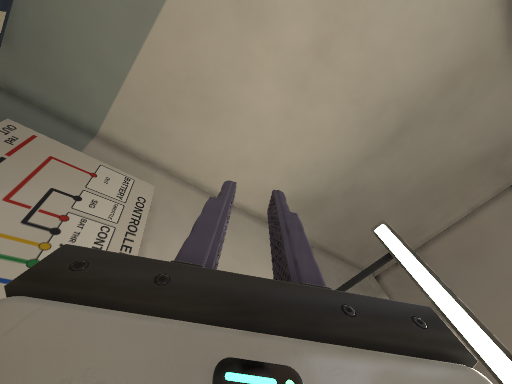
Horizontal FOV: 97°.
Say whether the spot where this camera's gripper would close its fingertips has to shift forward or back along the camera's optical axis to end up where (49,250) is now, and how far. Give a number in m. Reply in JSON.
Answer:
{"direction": "forward", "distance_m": 0.123}

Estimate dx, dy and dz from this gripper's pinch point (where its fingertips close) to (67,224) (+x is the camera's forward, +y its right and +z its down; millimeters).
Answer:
(167, -310, 49)

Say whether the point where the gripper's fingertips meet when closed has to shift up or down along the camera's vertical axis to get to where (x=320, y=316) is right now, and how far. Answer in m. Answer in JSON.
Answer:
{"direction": "down", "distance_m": 0.032}

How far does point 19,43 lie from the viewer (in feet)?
1.641

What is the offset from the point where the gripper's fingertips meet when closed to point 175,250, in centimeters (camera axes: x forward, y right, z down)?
(33.3, -18.9, 13.5)

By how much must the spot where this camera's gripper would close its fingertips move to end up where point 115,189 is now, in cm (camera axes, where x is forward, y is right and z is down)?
(29.0, -30.7, -1.1)

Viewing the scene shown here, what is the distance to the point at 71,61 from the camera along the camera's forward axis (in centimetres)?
53.7

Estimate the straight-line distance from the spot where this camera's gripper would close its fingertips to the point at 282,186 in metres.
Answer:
0.696

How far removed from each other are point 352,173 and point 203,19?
734 millimetres

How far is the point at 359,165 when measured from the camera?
2.994 ft

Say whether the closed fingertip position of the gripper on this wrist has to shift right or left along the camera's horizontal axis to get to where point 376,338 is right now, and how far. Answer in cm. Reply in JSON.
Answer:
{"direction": "right", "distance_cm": 3.7}

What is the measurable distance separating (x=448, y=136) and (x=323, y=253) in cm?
75.1

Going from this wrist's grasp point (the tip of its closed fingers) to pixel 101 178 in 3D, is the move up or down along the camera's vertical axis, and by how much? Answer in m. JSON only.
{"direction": "up", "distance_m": 0.035}

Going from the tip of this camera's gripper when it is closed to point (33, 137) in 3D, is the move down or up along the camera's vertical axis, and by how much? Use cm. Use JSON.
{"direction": "up", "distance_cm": 11.4}

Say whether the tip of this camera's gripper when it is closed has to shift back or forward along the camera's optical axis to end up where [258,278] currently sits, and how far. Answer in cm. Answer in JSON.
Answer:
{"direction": "back", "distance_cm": 13.2}

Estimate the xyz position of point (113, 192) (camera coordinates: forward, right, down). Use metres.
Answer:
(0.488, -0.308, 0.001)

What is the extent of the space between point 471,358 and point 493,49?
1.107 metres

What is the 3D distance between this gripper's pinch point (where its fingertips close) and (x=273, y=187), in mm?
685

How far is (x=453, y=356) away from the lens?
2.50 inches

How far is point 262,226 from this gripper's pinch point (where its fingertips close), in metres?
0.748
